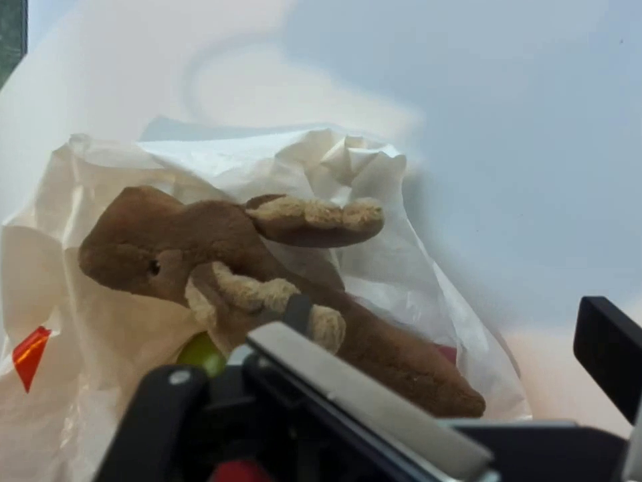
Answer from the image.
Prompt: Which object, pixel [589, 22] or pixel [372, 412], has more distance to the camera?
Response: As for pixel [589, 22] and pixel [372, 412], the farther away is pixel [589, 22].

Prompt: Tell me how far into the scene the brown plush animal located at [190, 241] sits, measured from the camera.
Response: From the viewpoint of this photo, the brown plush animal located at [190, 241] is 20.8 centimetres away.

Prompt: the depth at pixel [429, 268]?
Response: Measured from the camera, pixel [429, 268] is 27.1 centimetres away.

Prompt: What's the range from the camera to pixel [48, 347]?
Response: Along the camera's viewing axis, pixel [48, 347] is 27.7 centimetres out.

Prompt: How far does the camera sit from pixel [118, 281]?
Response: The image puts pixel [118, 281] at a depth of 21.5 centimetres.

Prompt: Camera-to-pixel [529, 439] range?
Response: In camera coordinates, pixel [529, 439] has a depth of 8.7 centimetres.

